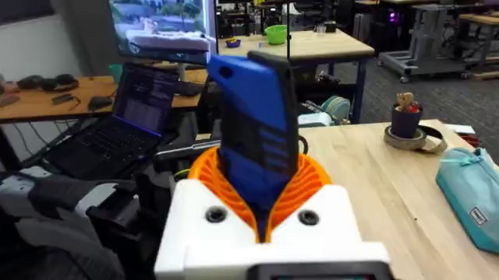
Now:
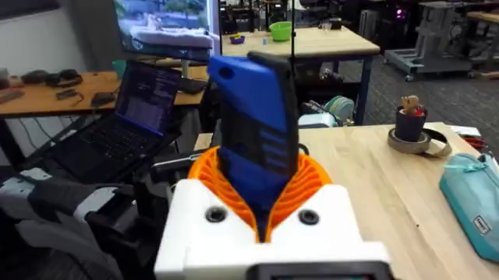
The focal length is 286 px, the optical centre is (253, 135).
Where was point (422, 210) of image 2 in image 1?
[420, 204]
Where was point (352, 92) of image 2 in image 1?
[348, 94]
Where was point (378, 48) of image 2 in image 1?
[373, 50]
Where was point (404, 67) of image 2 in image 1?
[398, 68]
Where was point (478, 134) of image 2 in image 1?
[473, 132]
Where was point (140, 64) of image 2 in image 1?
[137, 66]
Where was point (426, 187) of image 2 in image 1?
[423, 182]
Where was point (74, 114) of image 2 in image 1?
[71, 119]
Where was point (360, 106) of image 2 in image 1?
[356, 107]
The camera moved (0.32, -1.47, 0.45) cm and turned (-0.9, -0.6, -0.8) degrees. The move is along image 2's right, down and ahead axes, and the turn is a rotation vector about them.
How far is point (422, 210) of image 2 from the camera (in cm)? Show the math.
Same point in image 1: (420, 204)
Lens distortion: small
Without the rotation = (420, 204) rotated by (0.9, 0.6, 0.8) degrees = (422, 202)
Parallax in y = 202 - 210 = -8 px, too small to triangulate
Depth by eye ≈ 58.3 cm
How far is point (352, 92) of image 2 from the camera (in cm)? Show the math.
Same point in image 1: (348, 94)
Lens distortion: small
Without the rotation = (348, 94) rotated by (0.9, 0.6, 0.8) degrees = (352, 91)
Parallax in y = 91 - 92 = -1 px, too small to triangulate
Depth by eye ≈ 216.6 cm
